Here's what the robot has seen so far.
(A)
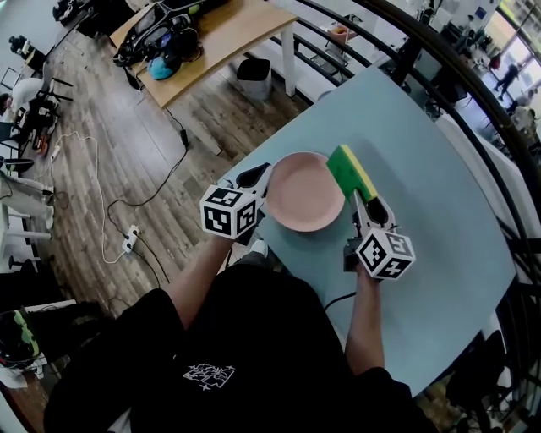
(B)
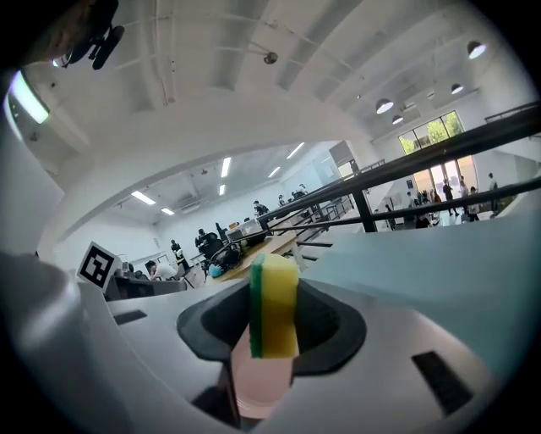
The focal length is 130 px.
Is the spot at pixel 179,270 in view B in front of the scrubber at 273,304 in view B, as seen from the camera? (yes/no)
no
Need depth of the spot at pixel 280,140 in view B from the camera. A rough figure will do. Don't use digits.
two hundred thirty-three centimetres
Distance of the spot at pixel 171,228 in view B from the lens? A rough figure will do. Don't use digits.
five hundred one centimetres
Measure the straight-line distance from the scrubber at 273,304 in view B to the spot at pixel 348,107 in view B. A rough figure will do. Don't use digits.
six hundred twenty-eight centimetres
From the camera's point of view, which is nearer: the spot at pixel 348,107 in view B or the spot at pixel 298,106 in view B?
the spot at pixel 298,106 in view B
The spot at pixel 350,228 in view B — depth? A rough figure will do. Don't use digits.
two hundred eighty centimetres
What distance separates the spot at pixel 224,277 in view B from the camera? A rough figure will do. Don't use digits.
eighty-three centimetres
